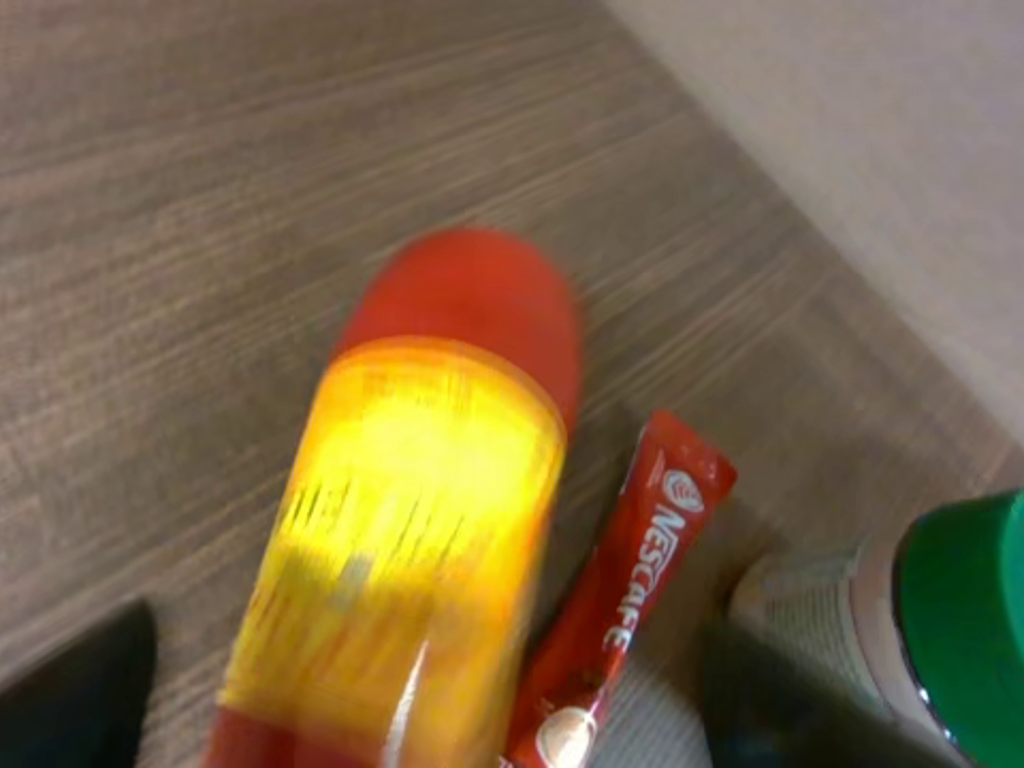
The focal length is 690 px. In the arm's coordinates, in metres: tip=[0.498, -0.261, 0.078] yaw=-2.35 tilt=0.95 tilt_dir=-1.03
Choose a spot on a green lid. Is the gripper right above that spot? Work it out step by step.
Green lid: pixel (1008, 557)
Spot straight below the gripper: (375, 653)
Offset right in the image ≈ 0.127 m
Offset up in the image ≈ 0.021 m
Image right, in the arm's axes = (cos(yaw), sin(yaw)) = (cos(-2.35), sin(-2.35)) = (-0.703, -0.711)
Image up, in the arm's axes = (-sin(yaw), cos(yaw)) = (0.711, -0.703)
Move = offset right × image right + offset up × image up = 0.127 × (-0.703, -0.711) + 0.021 × (0.711, -0.703) = (-0.074, -0.105) m
Goal = tip + move = (0.498, -0.261) + (-0.074, -0.105) = (0.424, -0.366) m
Length of the move = √((-0.074)² + (-0.105)²) = 0.128 m
Lined up (within 0.02 m)? 0.128 ≥ 0.02, so no
